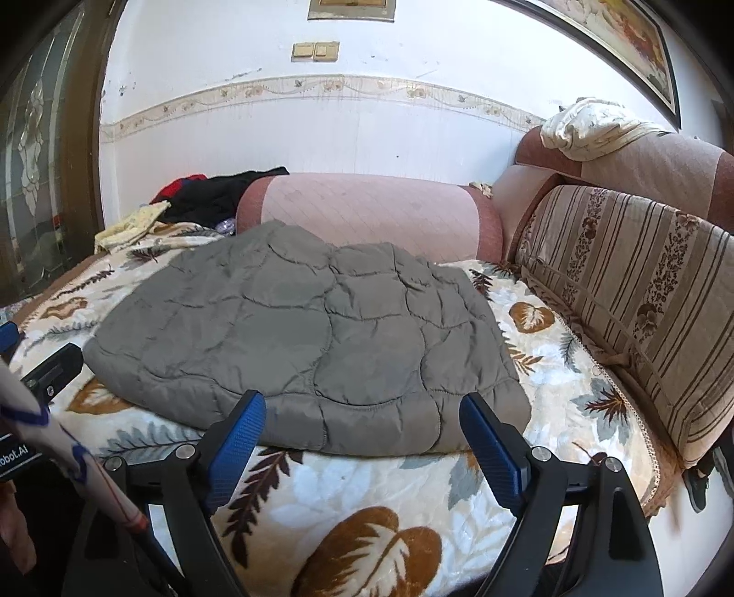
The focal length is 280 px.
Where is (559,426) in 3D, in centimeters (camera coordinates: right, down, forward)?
(24.4, 13.6, 26.8)

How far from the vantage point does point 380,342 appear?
0.865 feet

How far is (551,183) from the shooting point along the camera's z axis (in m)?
0.639

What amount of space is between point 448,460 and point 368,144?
0.981m

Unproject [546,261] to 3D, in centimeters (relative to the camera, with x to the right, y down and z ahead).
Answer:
(48.3, -14.6, 62.1)

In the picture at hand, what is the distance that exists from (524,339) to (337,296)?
0.344m

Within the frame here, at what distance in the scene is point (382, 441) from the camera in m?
0.224

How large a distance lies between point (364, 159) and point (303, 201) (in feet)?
1.148

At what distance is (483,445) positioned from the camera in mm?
83

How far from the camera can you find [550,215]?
614 mm

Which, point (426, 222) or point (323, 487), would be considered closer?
point (323, 487)

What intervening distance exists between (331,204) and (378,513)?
708 mm

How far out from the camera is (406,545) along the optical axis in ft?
0.579

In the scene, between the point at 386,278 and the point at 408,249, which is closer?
the point at 386,278

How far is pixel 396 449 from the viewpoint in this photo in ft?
0.750

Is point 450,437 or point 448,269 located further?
point 448,269

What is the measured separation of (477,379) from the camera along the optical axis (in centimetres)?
24.8
